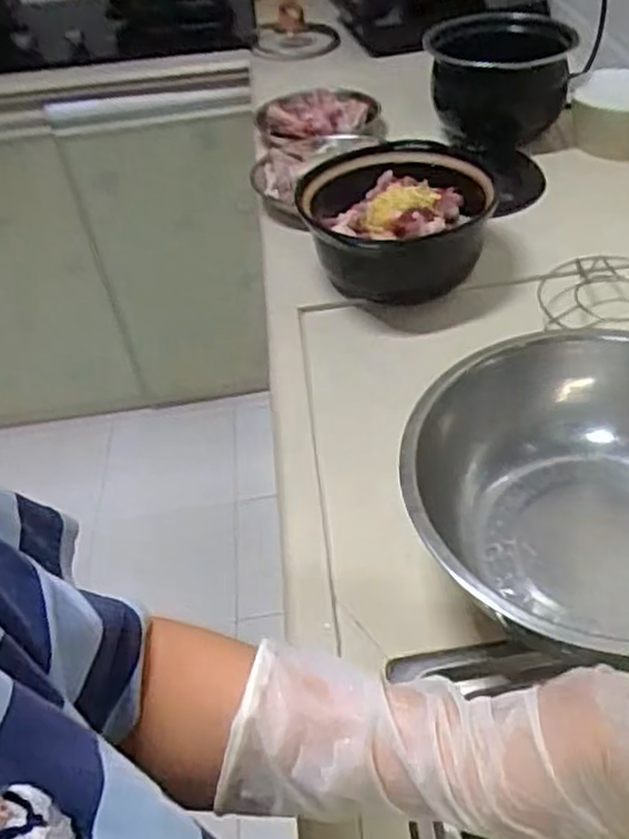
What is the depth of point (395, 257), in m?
0.793
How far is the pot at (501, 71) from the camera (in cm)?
110.9
